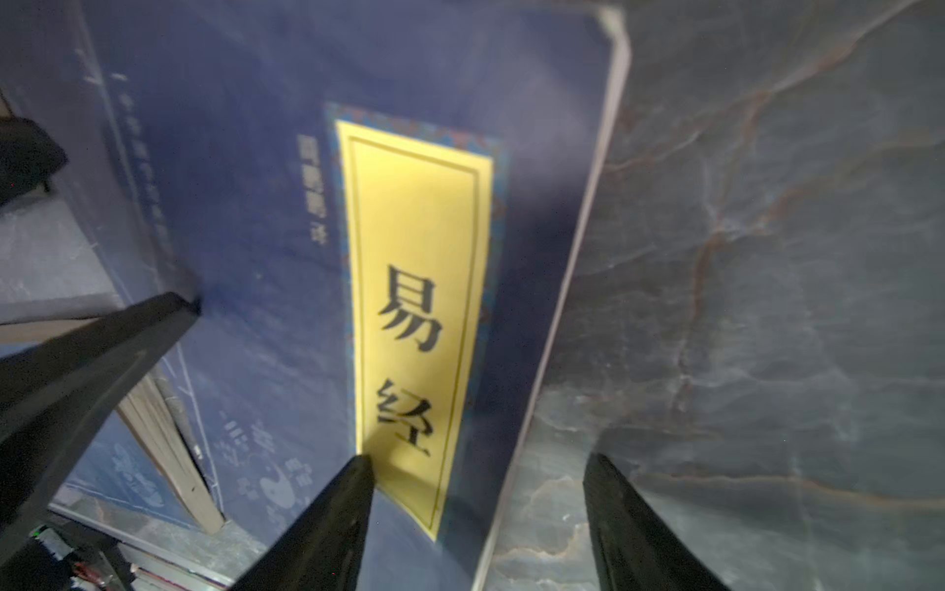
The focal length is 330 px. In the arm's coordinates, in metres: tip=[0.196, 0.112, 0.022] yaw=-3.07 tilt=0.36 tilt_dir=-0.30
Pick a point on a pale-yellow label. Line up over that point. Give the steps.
Pale-yellow label: pixel (418, 187)
Spot straight below the gripper: (492, 437)
Offset right in the picture: about -0.011 m
Offset up in the picture: about 0.075 m
Picture right, in the arm's axes = (cos(yaw), sin(yaw)) = (cos(-3.07), sin(-3.07)) = (-0.997, -0.072)
Picture up, in the arm's axes = (-sin(yaw), cos(yaw)) = (0.072, -0.997)
Move = offset right * picture right + offset up * picture up = -0.011 * (-0.997, -0.072) + 0.075 * (0.072, -0.997) = (0.016, -0.074) m
Goal = tip + move = (0.196, 0.112) + (0.016, -0.074) = (0.212, 0.038) m
Length of the move = sqrt(0.016^2 + (-0.074)^2) = 0.076 m
Lined up before the move (within 0.02 m)? 0.076 >= 0.02, so no
